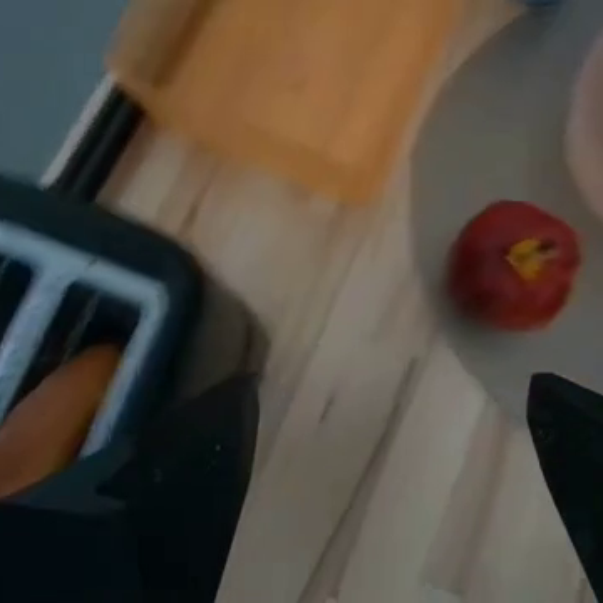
Relative to the camera, the bagel at [42, 417] sits at a depth of 19.0 centimetres.
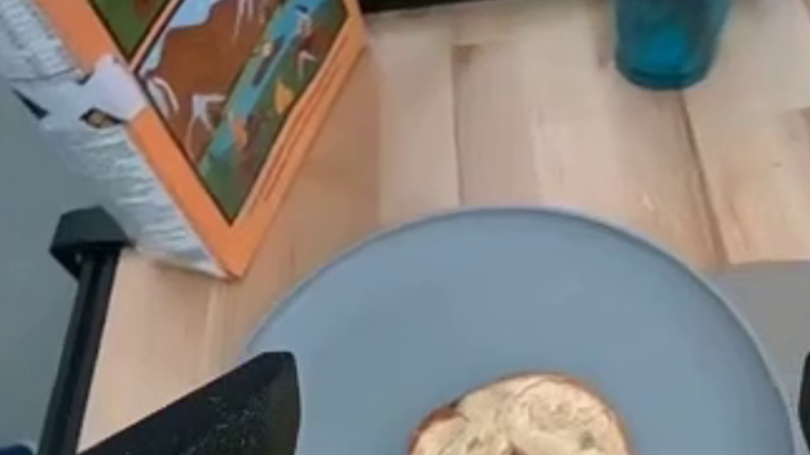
Relative to the camera, the orange printed cereal box at [162, 11] sits at a depth of 34.8 centimetres.
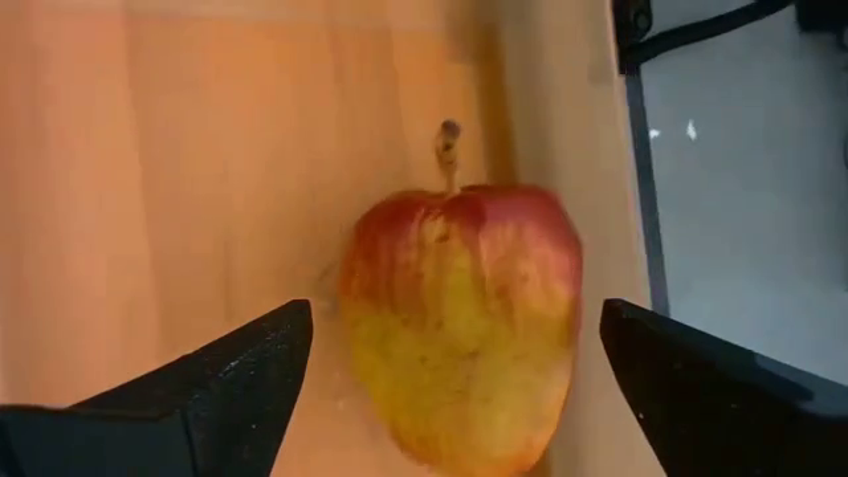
Relative to the camera, the apple at [464, 325] sits at a depth of 10.4 centimetres.
